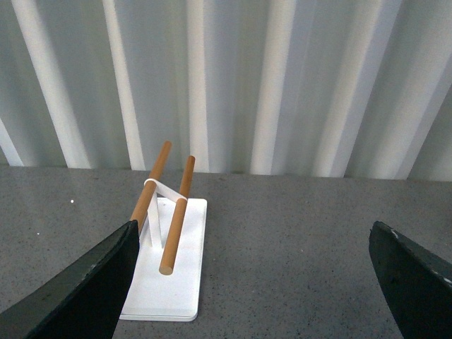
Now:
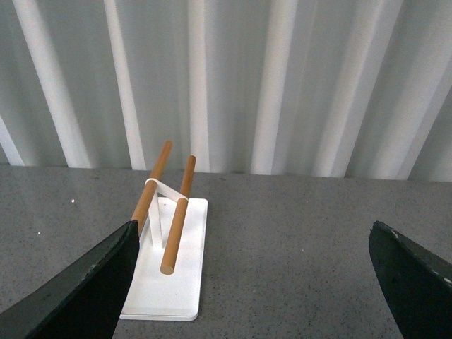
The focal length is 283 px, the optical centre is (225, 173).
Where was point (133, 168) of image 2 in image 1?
[133, 168]
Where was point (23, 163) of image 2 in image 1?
[22, 163]
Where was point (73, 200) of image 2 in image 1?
[72, 201]
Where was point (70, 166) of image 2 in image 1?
[69, 166]
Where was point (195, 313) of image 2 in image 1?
[195, 313]
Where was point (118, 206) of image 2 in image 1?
[117, 206]
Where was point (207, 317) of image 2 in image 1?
[206, 317]
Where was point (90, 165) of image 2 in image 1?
[89, 165]
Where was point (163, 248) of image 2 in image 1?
[162, 249]
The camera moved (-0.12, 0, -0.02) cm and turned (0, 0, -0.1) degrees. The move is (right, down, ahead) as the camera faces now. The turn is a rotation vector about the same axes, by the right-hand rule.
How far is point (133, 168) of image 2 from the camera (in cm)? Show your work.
In image 1: (133, 168)
Lens distortion: small
Corrected for the turn = (133, 168) rotated by (0, 0, 0.1) degrees = (133, 168)
Shift in x = 133 - 133 = 0 px, too small to triangulate
Depth by eye ≈ 68.8 cm
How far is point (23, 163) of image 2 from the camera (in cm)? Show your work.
In image 1: (22, 163)
Lens distortion: small
Corrected for the turn = (22, 163) rotated by (0, 0, 0.1) degrees = (22, 163)
Shift in x = 22 - 23 = -1 px, too small to triangulate
Depth by eye ≈ 67.1 cm
